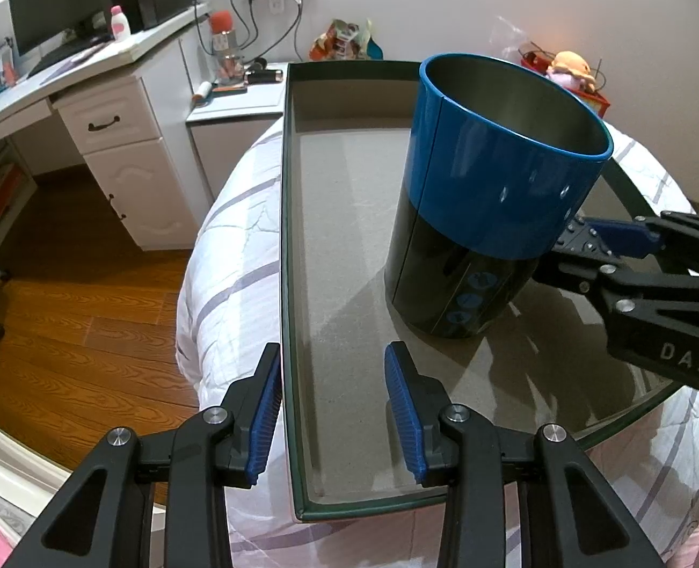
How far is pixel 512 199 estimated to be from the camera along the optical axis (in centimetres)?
8.0

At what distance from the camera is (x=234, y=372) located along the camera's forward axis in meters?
0.146

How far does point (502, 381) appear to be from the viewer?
14.5 centimetres

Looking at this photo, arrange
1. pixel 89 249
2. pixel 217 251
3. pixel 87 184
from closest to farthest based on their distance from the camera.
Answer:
pixel 217 251
pixel 89 249
pixel 87 184

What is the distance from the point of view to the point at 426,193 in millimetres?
100

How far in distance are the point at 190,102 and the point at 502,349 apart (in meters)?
1.012

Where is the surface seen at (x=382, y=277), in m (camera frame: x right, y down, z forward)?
(0.017, -0.003, 0.173)

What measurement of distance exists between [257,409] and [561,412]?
0.147 metres

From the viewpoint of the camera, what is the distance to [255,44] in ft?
2.952

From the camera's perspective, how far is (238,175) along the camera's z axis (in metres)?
0.229

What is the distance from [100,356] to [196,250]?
3.163ft

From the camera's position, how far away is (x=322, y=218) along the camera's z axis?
0.645 feet

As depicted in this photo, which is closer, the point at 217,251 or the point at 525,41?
the point at 217,251

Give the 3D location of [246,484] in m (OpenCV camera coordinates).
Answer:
(-0.023, 0.047, 0.064)

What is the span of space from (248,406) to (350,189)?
0.533 ft

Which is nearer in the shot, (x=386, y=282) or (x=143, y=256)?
(x=386, y=282)

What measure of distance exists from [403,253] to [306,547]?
0.444ft

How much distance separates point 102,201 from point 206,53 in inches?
34.92

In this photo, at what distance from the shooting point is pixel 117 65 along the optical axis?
18.54 inches

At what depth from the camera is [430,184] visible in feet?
0.315

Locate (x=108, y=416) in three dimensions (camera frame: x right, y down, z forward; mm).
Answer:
(-697, 405, 726)

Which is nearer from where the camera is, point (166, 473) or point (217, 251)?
point (166, 473)

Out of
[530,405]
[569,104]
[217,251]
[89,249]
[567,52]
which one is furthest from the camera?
[89,249]
